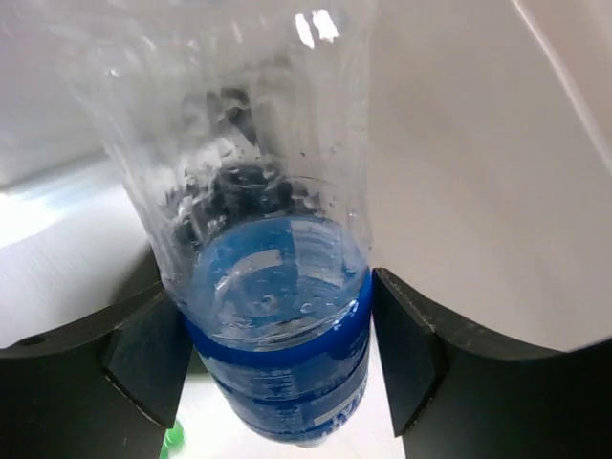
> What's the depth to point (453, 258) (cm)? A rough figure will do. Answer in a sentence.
It's roughly 75 cm from the lens.
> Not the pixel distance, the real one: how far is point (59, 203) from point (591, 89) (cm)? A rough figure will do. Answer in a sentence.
My estimate is 76 cm.
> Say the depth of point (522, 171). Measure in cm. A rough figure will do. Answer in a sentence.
It's about 60 cm away.
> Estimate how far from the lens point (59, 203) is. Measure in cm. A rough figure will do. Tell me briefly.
Roughly 54 cm.
